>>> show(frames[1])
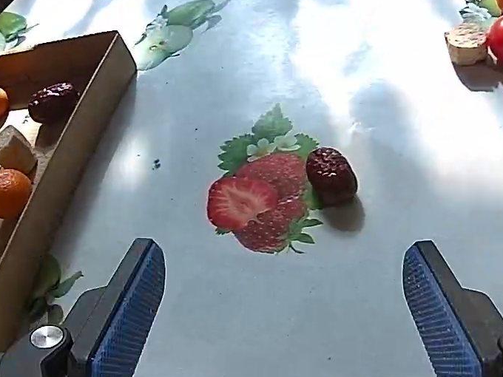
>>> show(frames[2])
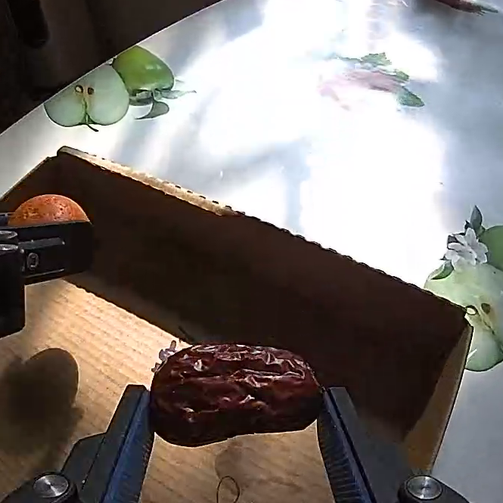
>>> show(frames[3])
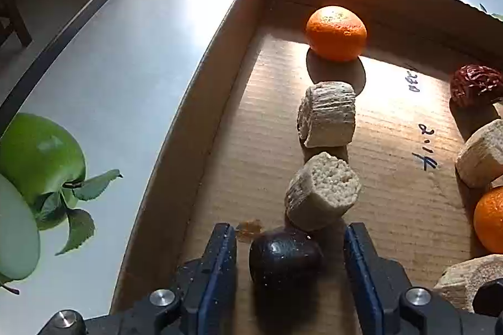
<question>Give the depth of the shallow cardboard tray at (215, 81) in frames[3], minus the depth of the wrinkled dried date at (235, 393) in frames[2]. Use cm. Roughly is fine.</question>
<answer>3 cm</answer>
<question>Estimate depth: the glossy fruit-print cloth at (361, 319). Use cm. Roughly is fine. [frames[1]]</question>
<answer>18 cm</answer>
